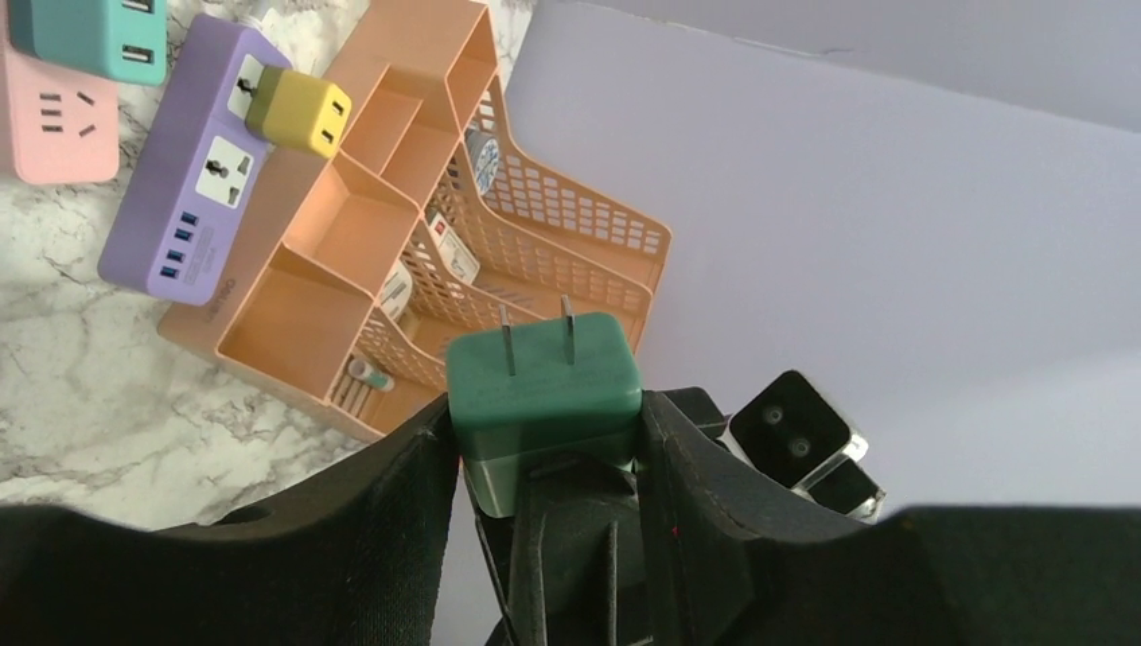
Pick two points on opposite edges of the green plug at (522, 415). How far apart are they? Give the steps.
Real size ≈ 3.9 cm
Edges: (456, 433), (641, 384)
Apparent size = √((641 − 456)² + (433 − 384)²) = 191 px
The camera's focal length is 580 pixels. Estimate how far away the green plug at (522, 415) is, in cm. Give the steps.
Depth = focal length × real size / apparent size = 580 × 3.9 / 191 = 11.8 cm
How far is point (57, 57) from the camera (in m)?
0.21
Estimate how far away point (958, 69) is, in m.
0.75
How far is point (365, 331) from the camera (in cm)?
52.9
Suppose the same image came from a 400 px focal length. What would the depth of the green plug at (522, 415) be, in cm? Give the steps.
Depth = focal length × real size / apparent size = 400 × 3.9 / 191 = 8.2 cm
